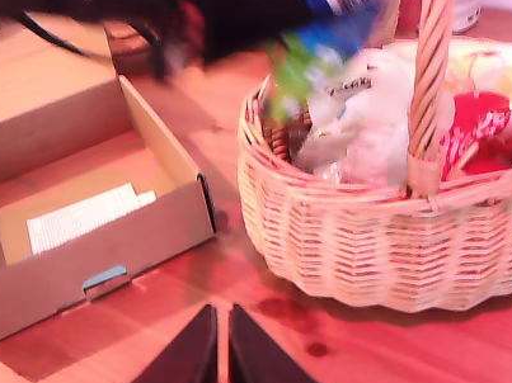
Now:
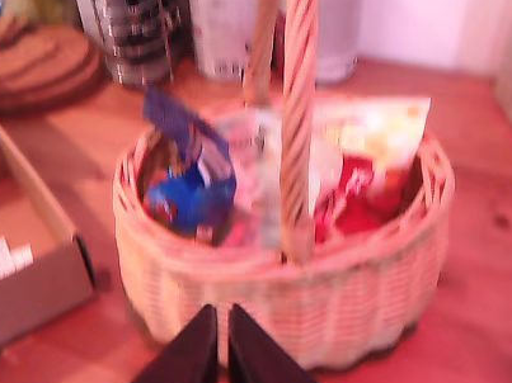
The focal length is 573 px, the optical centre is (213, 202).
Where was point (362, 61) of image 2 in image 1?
[486, 11]
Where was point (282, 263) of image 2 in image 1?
[407, 195]
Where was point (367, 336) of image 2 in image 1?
[490, 278]
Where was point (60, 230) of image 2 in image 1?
[182, 172]
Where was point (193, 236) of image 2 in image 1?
[314, 175]
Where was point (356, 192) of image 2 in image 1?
[489, 134]
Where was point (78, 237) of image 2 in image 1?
[201, 176]
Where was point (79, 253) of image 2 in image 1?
[201, 191]
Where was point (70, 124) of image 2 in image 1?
[189, 83]
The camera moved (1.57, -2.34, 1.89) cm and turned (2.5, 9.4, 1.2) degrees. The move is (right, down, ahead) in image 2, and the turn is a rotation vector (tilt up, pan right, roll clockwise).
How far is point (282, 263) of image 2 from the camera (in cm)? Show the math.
Same point in image 1: (407, 195)
Lens distortion: small
Corrected for the turn = (407, 195) rotated by (-2.5, -9.4, -1.2) degrees = (307, 217)
Disparity in y = 217 - 263 = -46 px
Pixels from centre = 217 - 202 = 15 px
Depth = (focal length * move down - pixels from centre * move ahead) / disparity = (573 * (-2.34) - 15 * 1.89) / (-46) = (-1340.82 - 28.35) / (-46) = -1369.17 / (-46) = 29.8 cm
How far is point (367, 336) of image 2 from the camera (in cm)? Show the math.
Same point in image 1: (490, 278)
Lens distortion: small
Corrected for the turn = (490, 278) rotated by (-2.5, -9.4, -1.2) degrees = (385, 294)
Disparity in y = 294 - 336 = -42 px
Pixels from centre = 294 - 202 = 92 px
Depth = (focal length * move down - pixels from centre * move ahead) / disparity = (573 * (-2.34) - 92 * 1.89) / (-42) = (-1340.82 - 173.88) / (-42) = -1514.7 / (-42) = 36.1 cm
